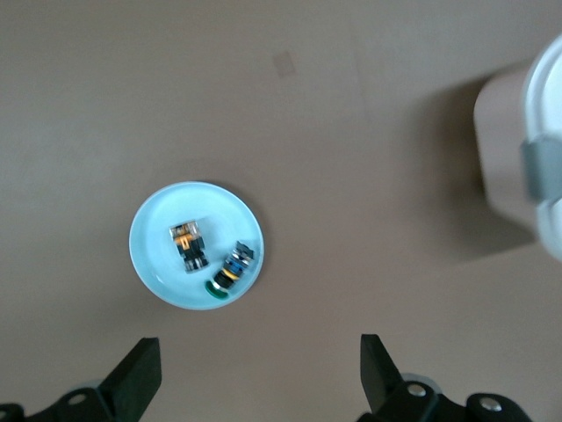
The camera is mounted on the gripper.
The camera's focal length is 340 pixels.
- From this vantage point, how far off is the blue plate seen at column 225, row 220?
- 0.481m
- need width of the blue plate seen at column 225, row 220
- 0.187m
